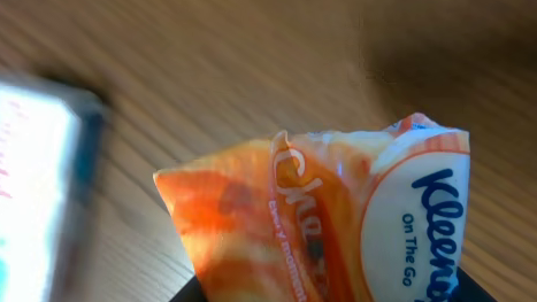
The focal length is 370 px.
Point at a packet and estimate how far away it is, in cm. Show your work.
Pixel: (319, 215)
Endpoints: (180, 235), (463, 232)
Size in the image = √((463 - 180)² + (235 - 232)²) = 283 px
True size ≈ 5.2 cm
Depth = focal length × true size / size in the image = 370 × 5.2 / 283 = 6.8 cm
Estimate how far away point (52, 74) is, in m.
0.202
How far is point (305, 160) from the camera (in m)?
0.070
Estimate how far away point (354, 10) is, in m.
0.170
